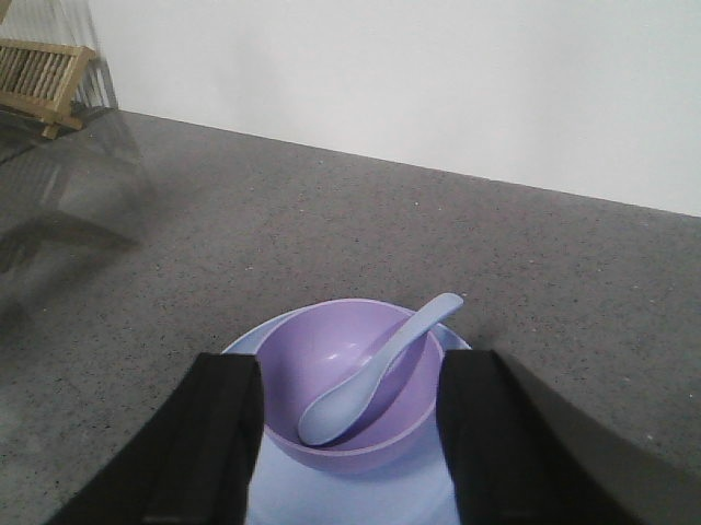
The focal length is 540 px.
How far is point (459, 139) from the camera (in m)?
0.669
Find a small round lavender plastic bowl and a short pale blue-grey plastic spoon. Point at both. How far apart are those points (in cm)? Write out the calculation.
Small round lavender plastic bowl: at (322, 343), depth ≈ 42.3 cm
Short pale blue-grey plastic spoon: at (340, 407), depth ≈ 38.5 cm
Gap across the image ≈ 4.1 cm
Depth gap = 42.3 − 38.5 = 3.8 cm
Total distance = √(gap across the image² + depth gap²) = √(4.1² + 3.8²) = 5.6 cm
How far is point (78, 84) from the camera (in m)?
1.031
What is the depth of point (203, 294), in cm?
54.1
